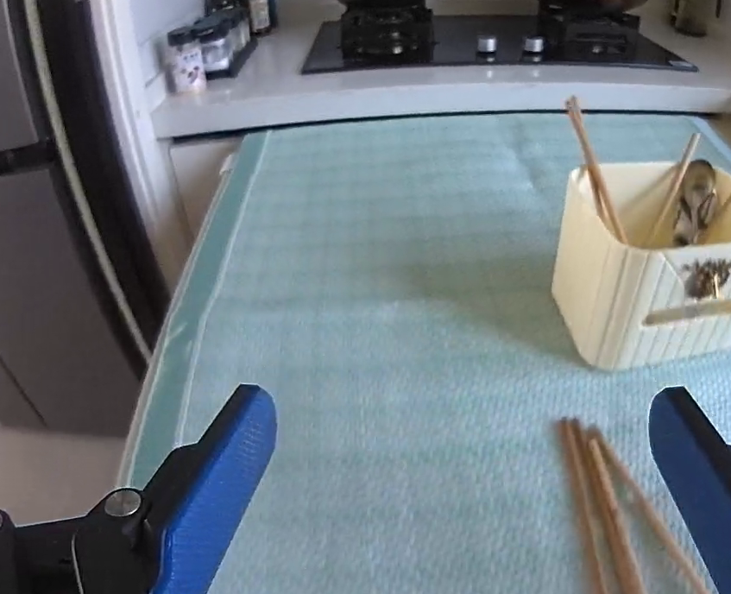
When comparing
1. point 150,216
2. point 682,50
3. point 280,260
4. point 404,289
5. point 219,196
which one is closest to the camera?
point 404,289

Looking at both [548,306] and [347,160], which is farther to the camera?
[347,160]

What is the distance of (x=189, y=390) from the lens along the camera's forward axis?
429 mm

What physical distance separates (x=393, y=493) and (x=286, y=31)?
1.09 meters

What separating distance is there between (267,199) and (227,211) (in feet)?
0.17

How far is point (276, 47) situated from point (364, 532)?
38.38 inches

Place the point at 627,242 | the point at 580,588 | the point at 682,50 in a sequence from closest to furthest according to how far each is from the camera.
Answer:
the point at 580,588, the point at 627,242, the point at 682,50

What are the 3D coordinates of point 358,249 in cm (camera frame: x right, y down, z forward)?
(-0.7, -4.9, 55.7)

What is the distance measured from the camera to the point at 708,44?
98.6cm

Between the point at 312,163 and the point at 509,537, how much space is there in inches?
21.60

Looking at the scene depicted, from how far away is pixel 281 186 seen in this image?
674 millimetres

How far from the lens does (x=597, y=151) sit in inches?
27.06

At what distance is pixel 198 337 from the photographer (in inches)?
18.68

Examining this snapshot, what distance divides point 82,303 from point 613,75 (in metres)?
1.08

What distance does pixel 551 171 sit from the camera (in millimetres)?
655

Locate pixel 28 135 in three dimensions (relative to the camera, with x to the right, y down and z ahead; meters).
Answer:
(-0.586, -0.250, 0.744)

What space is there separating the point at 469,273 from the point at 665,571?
1.081 ft

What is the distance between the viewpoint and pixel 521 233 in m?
0.56

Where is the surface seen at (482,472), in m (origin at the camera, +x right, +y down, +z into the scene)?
(0.077, 0.123, 0.350)

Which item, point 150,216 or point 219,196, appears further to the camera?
point 150,216

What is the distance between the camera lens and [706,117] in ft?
2.52

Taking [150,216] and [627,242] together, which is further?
[150,216]

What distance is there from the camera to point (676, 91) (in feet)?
2.44
